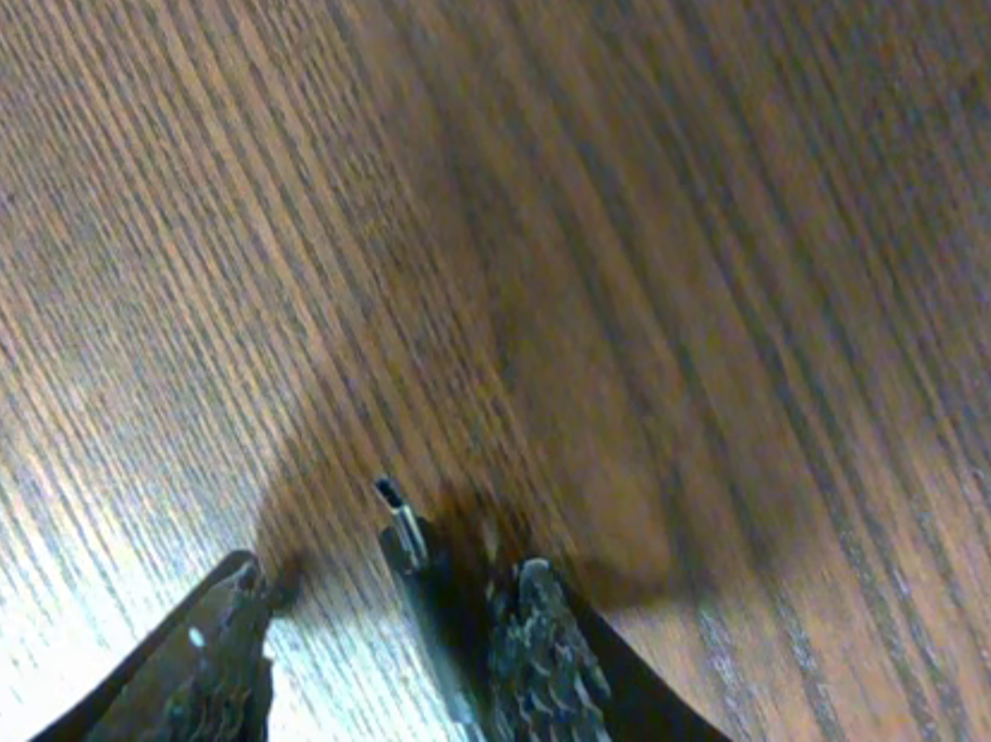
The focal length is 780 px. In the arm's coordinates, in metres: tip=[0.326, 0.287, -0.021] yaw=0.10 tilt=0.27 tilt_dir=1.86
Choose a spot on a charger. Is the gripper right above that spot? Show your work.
Charger: pixel (396, 515)
Where the gripper would land: (391, 594)
Offset right in the image ≈ 0.000 m
Offset up in the image ≈ 0.012 m
Image right, in the arm's axes = (cos(yaw), sin(yaw)) = (cos(0.10), sin(0.10)) = (0.995, 0.100)
Image up, in the arm's axes = (-sin(yaw), cos(yaw)) = (-0.100, 0.995)
Move = offset right × image right + offset up × image up = 0.000 × (0.995, 0.100) + 0.012 × (-0.100, 0.995) = (-0.001, 0.012) m
New position = tip + move = (0.326, 0.287) + (-0.001, 0.012) = (0.325, 0.299) m
Distance to move = √((-0.001)² + 0.012²) = 0.012 m
Lined up (within 0.02 m)? 0.012 < 0.02, so yes
